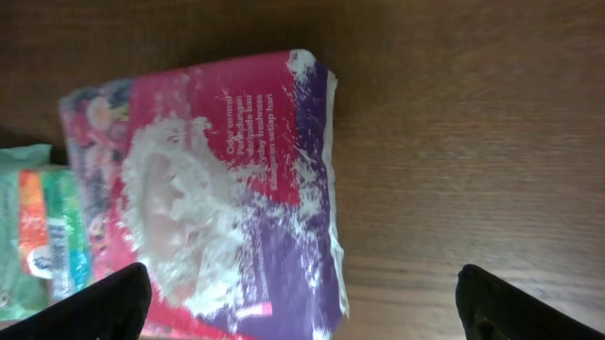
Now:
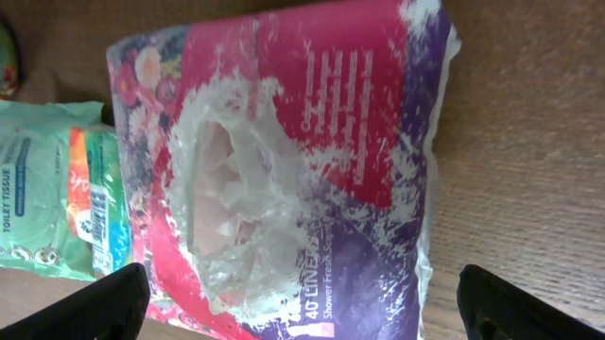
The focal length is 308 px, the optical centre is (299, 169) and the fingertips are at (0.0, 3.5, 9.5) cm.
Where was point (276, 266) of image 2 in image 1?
[219, 262]
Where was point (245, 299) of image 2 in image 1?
[197, 292]
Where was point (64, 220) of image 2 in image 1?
[16, 260]
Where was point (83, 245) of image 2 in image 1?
[36, 283]
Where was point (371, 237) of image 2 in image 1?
[289, 228]
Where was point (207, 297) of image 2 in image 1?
[165, 297]
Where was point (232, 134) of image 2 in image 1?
[174, 162]
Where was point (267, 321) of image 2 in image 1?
[218, 309]
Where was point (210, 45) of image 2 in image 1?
[151, 94]
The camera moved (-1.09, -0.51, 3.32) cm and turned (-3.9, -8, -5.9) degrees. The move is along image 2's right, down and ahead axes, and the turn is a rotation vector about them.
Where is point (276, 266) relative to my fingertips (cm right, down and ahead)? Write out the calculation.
Match in image 1: (219, 262)
Lens distortion: small
Corrected for the turn = (219, 262) rotated by (3.9, 8, 5.9) degrees = (257, 231)
Disparity in y = 231 - 266 = -35 px
Pixels from centre = 231 - 169 = 62 px
Depth = (focal length × move down - pixels from centre × move ahead) / disparity = (308 × (-0.51) - 62 × 3.32) / (-35) = (-157.08 - 205.84) / (-35) = -362.92 / (-35) = 10.4 cm
Right of the camera = (x - centre x) × depth / focal length = (276 - 299) × 10.4 / 308 = -0.8 cm
Down from the camera = (y - centre y) × depth / focal length = (266 - 169) × 10.4 / 308 = 3.3 cm
Offset = (right, down, depth) - fingertips = (-0.8, 3.3, 10.4) - (0.0, 3.5, 9.5) = (-0.8, -0.2, 0.9) cm
Between the fingers? maybe
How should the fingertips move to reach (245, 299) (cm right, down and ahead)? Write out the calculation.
Match in image 1: (197, 292)
Lens distortion: small
Corrected for the turn = (197, 292) rotated by (3.9, 8, 5.9) degrees = (234, 256)
Disparity in y = 256 - 299 = -43 px
Pixels from centre = 256 - 169 = 87 px
Depth = (focal length × move down - pixels from centre × move ahead) / disparity = (308 × (-0.51) - 87 × 3.32) / (-43) = (-157.08 - 288.84) / (-43) = -445.92 / (-43) = 10.4 cm
Right of the camera = (x - centre x) × depth / focal length = (245 - 299) × 10.4 / 308 = -1.8 cm
Down from the camera = (y - centre y) × depth / focal length = (299 - 169) × 10.4 / 308 = 4.4 cm
Offset = (right, down, depth) - fingertips = (-1.8, 4.4, 10.4) - (0.0, 3.5, 9.5) = (-1.8, 0.9, 0.9) cm
Between the fingers? maybe
